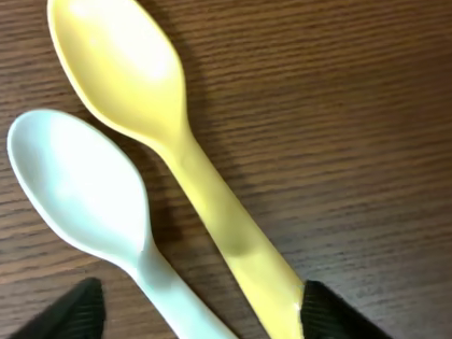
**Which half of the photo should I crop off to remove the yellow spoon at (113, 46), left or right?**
Left.

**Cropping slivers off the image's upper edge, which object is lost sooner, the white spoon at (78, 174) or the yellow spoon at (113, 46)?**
The yellow spoon.

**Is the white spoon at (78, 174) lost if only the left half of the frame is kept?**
No.

